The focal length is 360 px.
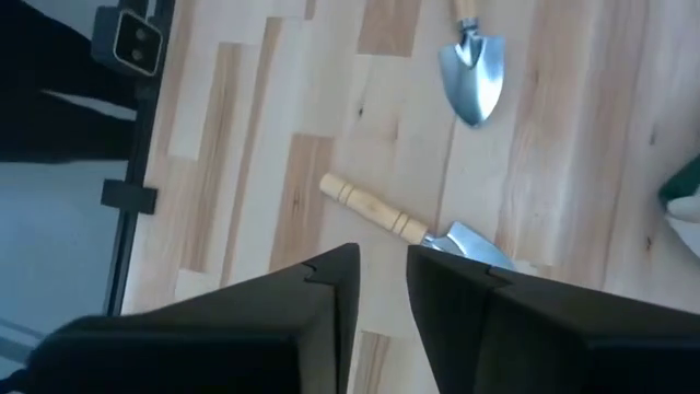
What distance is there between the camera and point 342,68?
301mm

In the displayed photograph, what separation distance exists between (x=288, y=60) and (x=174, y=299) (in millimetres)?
239

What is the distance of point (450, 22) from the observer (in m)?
0.284

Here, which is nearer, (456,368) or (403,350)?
(456,368)

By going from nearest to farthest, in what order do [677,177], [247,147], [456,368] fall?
1. [456,368]
2. [677,177]
3. [247,147]

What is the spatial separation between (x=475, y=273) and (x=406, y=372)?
24.0cm

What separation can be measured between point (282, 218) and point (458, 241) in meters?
0.146

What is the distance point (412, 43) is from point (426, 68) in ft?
0.079

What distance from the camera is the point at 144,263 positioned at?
0.332 meters

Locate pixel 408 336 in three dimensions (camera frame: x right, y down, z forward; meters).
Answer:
(0.046, 0.108, 0.279)

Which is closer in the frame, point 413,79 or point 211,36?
point 413,79

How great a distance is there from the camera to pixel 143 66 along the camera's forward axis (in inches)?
12.46

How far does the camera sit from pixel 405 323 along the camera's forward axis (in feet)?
0.920

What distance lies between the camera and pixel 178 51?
335 millimetres

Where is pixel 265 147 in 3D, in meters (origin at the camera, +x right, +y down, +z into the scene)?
(-0.075, -0.045, 0.312)

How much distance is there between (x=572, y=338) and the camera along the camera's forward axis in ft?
0.142

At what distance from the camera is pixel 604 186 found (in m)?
0.256

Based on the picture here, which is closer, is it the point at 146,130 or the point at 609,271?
the point at 609,271

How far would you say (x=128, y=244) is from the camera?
1.102 ft

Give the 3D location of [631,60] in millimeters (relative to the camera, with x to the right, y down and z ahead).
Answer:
(204, -100, 256)

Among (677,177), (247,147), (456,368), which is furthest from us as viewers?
(247,147)

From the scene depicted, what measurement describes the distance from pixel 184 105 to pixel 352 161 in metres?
0.171

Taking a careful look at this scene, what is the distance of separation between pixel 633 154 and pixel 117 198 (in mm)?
432
